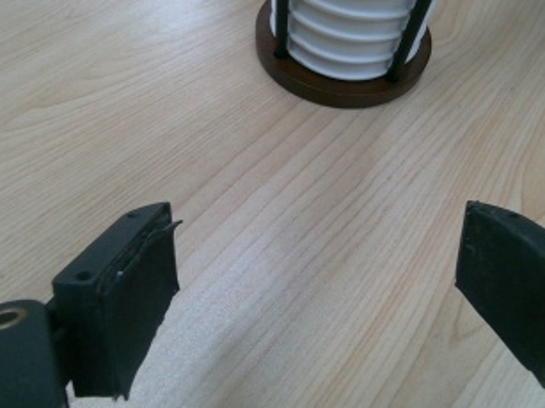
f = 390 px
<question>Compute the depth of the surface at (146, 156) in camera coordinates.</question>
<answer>~0.195 m.</answer>
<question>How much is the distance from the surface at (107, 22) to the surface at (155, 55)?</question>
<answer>~0.044 m.</answer>
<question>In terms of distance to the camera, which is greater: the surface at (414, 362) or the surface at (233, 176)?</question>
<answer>The surface at (233, 176).</answer>
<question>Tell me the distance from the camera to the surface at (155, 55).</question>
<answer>~0.229 m.</answer>
